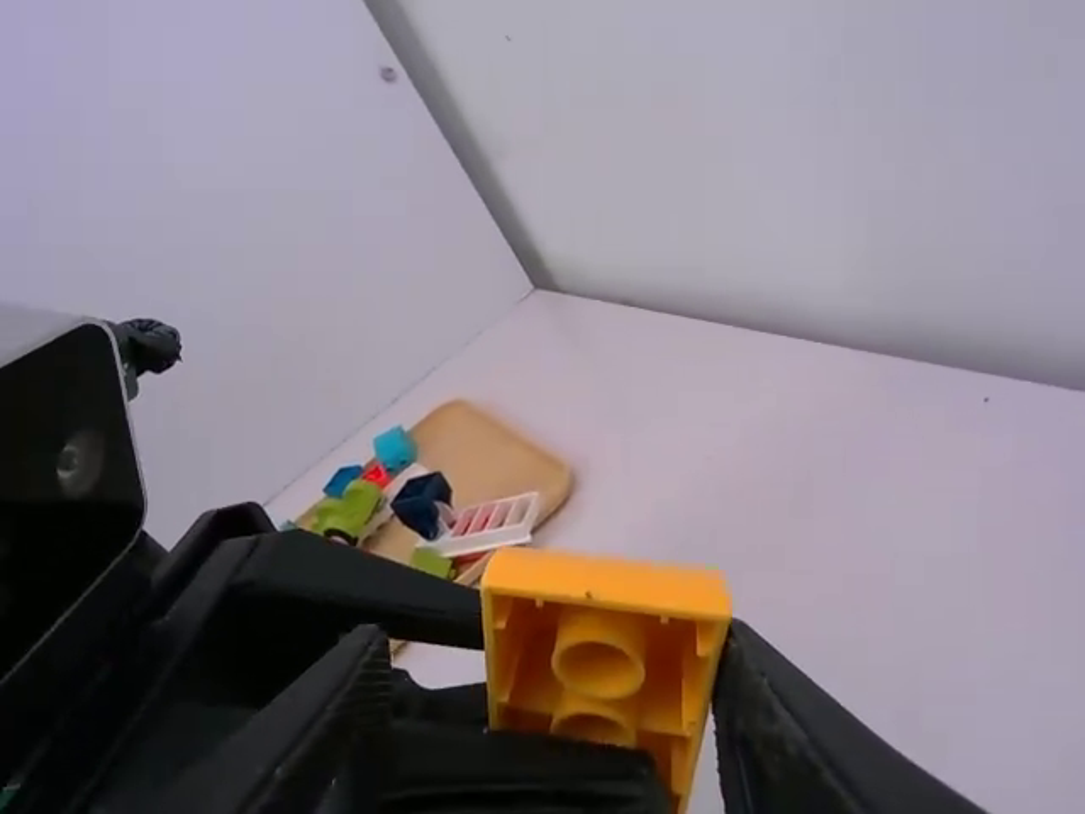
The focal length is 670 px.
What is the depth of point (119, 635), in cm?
11.5
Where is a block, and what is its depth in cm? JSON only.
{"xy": [607, 636], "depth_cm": 8.8}
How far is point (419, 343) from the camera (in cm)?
81.5
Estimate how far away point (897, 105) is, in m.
0.353
